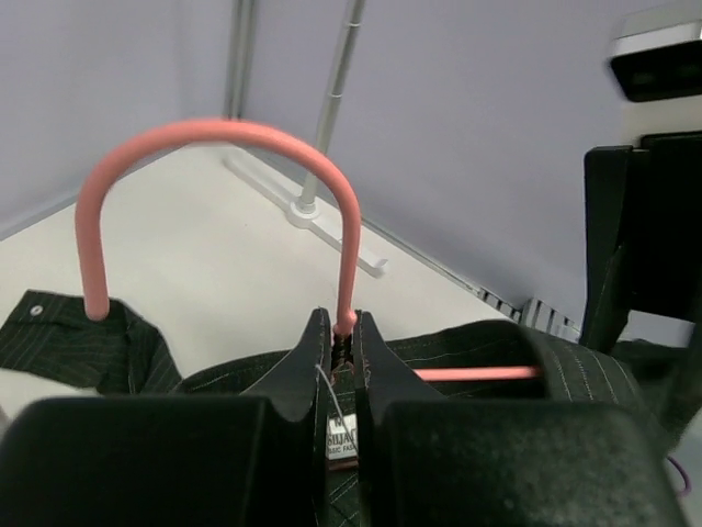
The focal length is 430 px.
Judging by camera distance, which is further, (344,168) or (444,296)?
(344,168)

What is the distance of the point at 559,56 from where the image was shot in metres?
0.58

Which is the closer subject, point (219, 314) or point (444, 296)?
point (219, 314)

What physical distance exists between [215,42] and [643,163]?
76.9 centimetres

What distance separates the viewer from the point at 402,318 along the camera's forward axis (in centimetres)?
70.8

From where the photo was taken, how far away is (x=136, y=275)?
0.61 meters

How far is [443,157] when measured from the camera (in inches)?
29.75

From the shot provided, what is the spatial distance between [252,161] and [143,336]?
1.374 feet

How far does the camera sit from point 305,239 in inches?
29.73

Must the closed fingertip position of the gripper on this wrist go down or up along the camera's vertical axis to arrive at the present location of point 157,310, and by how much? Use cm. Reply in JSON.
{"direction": "down", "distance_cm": 4.0}

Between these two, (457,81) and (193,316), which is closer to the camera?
(193,316)

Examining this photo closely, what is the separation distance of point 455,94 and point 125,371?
620mm

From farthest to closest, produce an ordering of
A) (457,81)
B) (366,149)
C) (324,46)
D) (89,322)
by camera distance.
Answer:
(366,149) → (324,46) → (457,81) → (89,322)

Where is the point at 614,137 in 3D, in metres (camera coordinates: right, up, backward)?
(0.375, 0.185, -0.605)

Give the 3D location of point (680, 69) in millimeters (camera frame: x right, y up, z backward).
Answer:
(148, 89, -191)

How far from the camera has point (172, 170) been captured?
765 millimetres

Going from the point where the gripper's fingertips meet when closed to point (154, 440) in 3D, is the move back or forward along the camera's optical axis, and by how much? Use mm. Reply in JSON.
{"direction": "back", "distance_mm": 117}

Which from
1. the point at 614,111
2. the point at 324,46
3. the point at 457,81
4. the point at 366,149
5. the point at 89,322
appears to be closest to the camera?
the point at 89,322

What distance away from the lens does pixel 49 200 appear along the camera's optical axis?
0.64 metres

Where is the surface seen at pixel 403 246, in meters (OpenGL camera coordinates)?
(0.101, 0.042, -0.862)

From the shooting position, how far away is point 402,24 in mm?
659

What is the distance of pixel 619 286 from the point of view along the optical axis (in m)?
0.24

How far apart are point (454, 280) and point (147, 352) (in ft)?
1.80

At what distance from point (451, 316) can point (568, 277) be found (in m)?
0.23

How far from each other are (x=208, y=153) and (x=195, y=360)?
17.23 inches

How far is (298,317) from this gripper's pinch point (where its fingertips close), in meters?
0.51

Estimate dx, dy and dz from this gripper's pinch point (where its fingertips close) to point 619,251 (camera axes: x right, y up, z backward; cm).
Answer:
(14.6, 2.8, -8.1)
